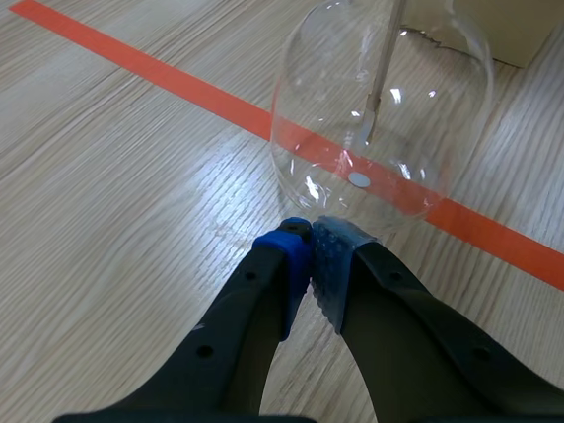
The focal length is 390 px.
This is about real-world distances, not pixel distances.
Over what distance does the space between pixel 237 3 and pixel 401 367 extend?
302mm

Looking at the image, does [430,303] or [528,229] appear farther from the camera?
[528,229]

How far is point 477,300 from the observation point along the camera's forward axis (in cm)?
17.7

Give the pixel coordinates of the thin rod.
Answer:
(381, 62)

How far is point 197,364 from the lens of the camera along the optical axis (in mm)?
74

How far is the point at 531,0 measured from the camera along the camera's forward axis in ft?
0.77

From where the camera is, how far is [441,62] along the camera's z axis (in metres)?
0.27

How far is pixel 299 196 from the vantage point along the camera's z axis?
0.682ft

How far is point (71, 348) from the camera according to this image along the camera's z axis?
168 mm

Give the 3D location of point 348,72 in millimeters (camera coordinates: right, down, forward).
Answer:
(45, -94, 262)

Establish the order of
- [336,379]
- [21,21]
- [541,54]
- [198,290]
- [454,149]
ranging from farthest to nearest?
[21,21] > [541,54] > [454,149] > [198,290] > [336,379]

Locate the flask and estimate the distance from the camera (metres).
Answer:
[377, 123], 0.238 metres

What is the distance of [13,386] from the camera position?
0.526 ft

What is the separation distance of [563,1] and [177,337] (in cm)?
28.2

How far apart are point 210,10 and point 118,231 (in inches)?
7.85

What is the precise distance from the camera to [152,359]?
0.541ft

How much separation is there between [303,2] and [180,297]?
0.818ft

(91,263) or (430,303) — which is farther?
(91,263)

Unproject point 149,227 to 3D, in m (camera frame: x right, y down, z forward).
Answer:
(-0.068, 0.008, 0.200)
